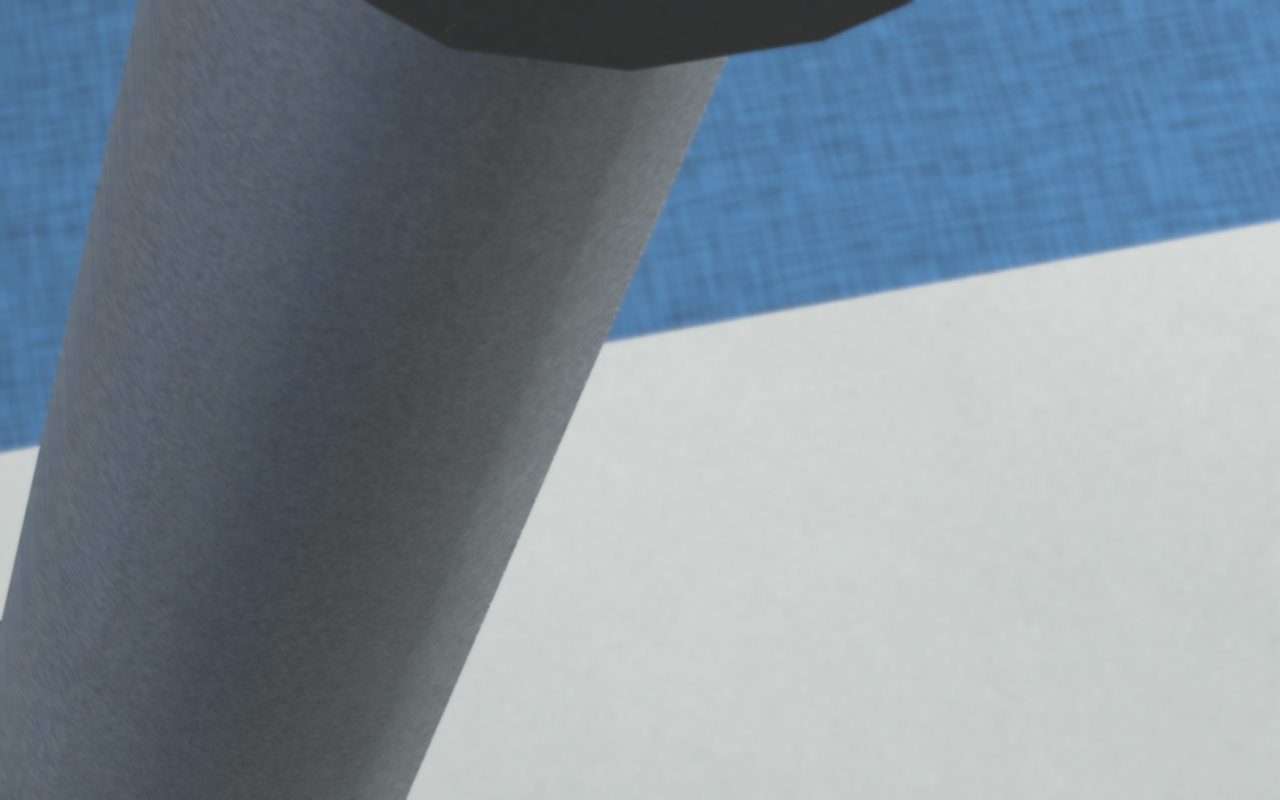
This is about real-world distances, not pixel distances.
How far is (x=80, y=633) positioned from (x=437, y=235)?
0.127m

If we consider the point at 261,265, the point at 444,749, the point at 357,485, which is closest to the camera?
the point at 261,265

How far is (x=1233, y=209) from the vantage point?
2.049 meters

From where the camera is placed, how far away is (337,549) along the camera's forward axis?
50.4cm

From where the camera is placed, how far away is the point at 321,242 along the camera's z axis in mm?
449

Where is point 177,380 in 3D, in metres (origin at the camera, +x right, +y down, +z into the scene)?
(-0.058, -0.002, 0.486)

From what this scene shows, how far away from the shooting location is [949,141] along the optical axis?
6.796ft

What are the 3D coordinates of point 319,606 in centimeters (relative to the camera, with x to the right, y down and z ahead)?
(-4.3, 2.8, 51.7)

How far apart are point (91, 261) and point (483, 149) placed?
0.093 meters

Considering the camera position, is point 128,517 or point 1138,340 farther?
point 1138,340

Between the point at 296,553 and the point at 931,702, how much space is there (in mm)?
387

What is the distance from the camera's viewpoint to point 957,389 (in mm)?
916

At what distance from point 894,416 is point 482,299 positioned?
18.13 inches

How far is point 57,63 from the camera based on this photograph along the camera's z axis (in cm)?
209.9

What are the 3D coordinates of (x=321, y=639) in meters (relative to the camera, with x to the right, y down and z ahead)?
(-0.043, 0.032, 0.524)

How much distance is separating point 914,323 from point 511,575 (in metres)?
0.117

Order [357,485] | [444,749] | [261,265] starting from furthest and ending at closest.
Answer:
[444,749] > [357,485] > [261,265]

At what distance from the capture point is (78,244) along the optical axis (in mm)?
2040

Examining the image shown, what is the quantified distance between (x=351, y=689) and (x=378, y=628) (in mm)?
18

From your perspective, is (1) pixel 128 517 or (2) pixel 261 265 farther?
(1) pixel 128 517

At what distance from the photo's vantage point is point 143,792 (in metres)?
0.567

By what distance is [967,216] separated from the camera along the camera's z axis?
6.716 feet
